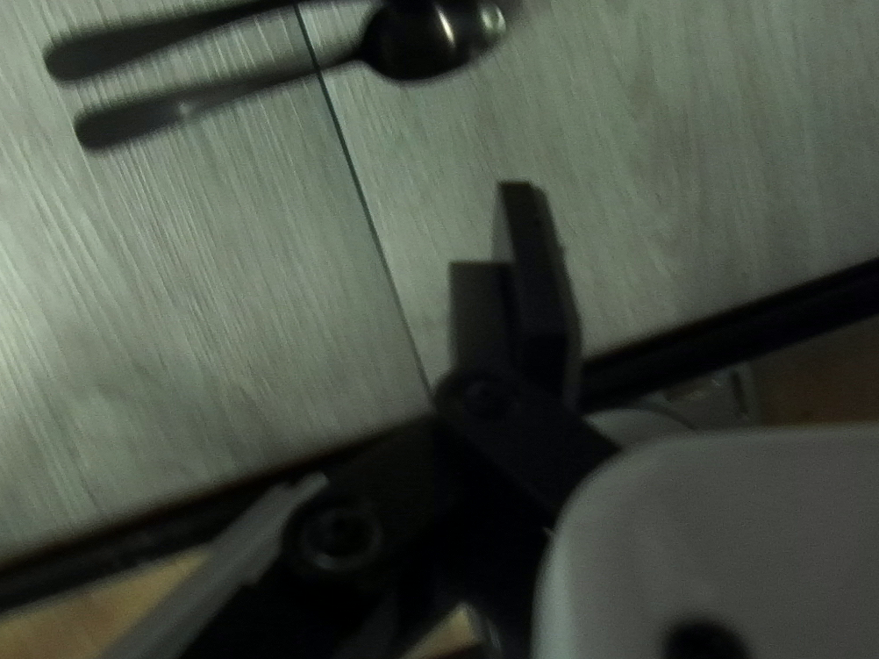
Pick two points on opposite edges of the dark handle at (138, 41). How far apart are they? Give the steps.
Real span ≈ 10.8 cm
Endpoints: (45, 65), (290, 4)
Span in pixels = √((290 - 45)² + (65 - 4)²) = 252 px
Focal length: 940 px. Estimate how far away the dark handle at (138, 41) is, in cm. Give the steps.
Distance from the camera = focal length × real span / span in pixels = 940 × 10.8 / 252 = 40.3 cm
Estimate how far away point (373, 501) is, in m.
0.10
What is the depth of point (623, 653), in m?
0.07
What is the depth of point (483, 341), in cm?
12.2
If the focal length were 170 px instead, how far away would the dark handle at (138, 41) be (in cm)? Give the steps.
Distance from the camera = focal length × real span / span in pixels = 170 × 10.8 / 252 = 7.3 cm
